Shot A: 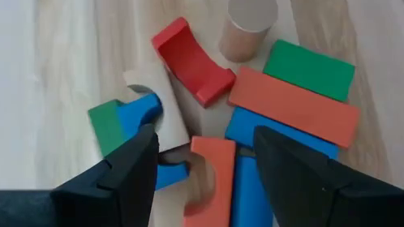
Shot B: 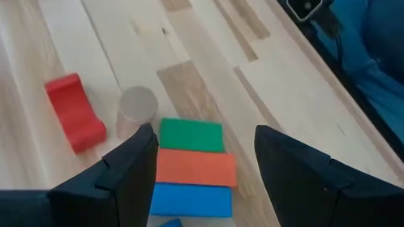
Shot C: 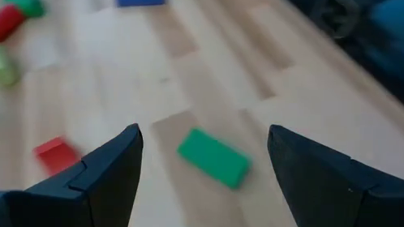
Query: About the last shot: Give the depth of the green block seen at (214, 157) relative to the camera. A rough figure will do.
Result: 23 cm.
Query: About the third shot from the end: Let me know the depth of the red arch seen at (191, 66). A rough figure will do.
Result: 20 cm.
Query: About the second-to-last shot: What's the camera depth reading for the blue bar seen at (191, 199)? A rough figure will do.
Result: 22 cm.
